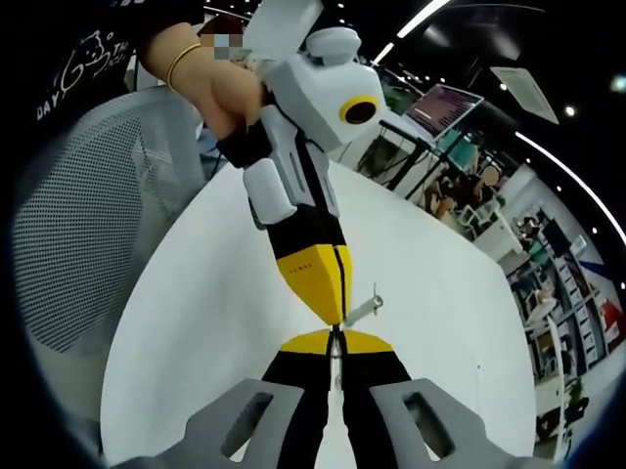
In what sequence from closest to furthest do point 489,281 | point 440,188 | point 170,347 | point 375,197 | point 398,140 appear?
point 170,347, point 375,197, point 489,281, point 398,140, point 440,188

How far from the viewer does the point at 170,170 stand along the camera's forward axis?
0.212m

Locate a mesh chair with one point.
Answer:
[87, 226]

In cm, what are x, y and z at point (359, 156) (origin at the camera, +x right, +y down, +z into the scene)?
(32.4, -79.9, 188.4)

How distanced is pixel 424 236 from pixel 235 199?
44.4 cm

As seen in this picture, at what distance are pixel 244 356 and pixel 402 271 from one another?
297mm

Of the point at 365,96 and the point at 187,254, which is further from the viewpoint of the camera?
the point at 187,254

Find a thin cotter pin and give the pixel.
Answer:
(337, 358)

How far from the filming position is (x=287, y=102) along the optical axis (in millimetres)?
94

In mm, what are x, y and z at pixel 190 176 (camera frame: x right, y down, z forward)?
(-200, -93, 248)

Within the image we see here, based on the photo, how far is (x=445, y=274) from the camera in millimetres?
430

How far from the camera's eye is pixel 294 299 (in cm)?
23.4

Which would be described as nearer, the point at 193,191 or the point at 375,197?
the point at 193,191

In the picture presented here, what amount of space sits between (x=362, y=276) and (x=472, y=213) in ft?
8.166

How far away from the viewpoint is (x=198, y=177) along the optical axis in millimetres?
262

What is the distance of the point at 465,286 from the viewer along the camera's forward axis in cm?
44.7

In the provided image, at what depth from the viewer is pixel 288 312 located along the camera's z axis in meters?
0.220

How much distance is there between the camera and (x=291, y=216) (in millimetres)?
99

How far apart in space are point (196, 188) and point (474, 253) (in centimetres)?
85.4
